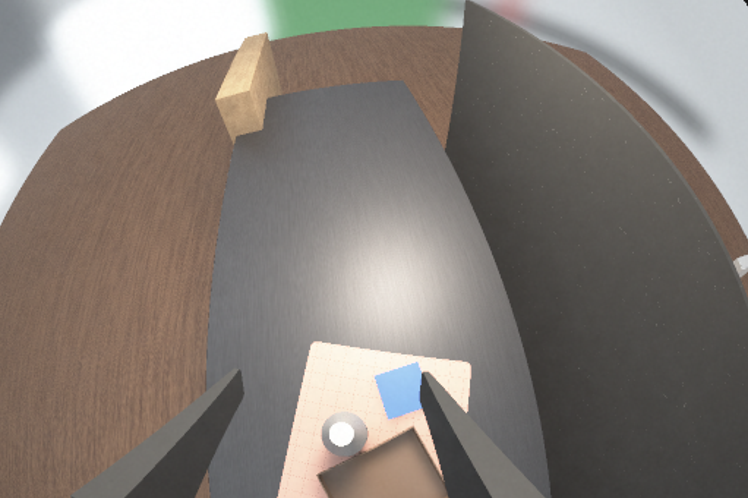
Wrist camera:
Query: Are your fingers closer to the bottle or the tile at [400, 390]? Answer in JSON.
Result: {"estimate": "bottle"}
Query: how far should the hand go to the side and up or down to be in front of the tray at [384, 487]
[m] Answer in JSON. Count right and up as positive.
Result: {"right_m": 0.069, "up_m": -0.314}
Query: how far to the spot at [406, 384] from the fingertips
[m] Answer in JSON.
Result: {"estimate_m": 0.372}
Query: Up or down relative to the camera picture to get the arm pointing at the spot at [229, 478]? Answer in JSON.
Result: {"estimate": "down"}
Query: find the forward offset of the tray from the fingertips along the tool axis
[m] Answer in JSON.
Result: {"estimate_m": 0.207}
Query: How far must I push the gripper forward so the fingertips line up with the spot at [229, 478] (m)? Answer in JSON.
Result: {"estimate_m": 0.221}
Query: Where does the spot at [229, 478] sit laterally compared with the fingertips (m)? Answer in JSON. Use signs: + is right.
Result: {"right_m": -0.194}
